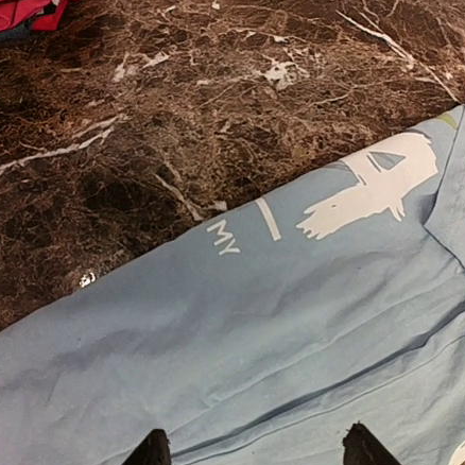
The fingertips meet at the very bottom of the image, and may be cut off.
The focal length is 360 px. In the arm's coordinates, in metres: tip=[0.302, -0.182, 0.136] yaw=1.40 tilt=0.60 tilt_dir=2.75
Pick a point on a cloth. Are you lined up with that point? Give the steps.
Cloth: pixel (401, 292)
Where the gripper would land, going straight down: (227, 374)
Gap right in the picture ≈ 0.117 m
Gap up in the picture ≈ 0.047 m
Picture right, in the arm's axes = (cos(yaw), sin(yaw)) = (cos(1.40), sin(1.40)) = (0.170, 0.985)
Picture up, in the arm's axes = (-sin(yaw), cos(yaw)) = (-0.985, 0.170)
Move = gap right · picture right + gap up · picture up = 0.117 · (0.170, 0.985) + 0.047 · (-0.985, 0.170) = (-0.026, 0.123) m
Target = tip + move = (0.302, -0.182) + (-0.026, 0.123) = (0.276, -0.059) m
Distance to move = √((-0.026)² + 0.123²) = 0.126 m
Lined up (within 0.02 m)? 0.126 ≥ 0.02, so no
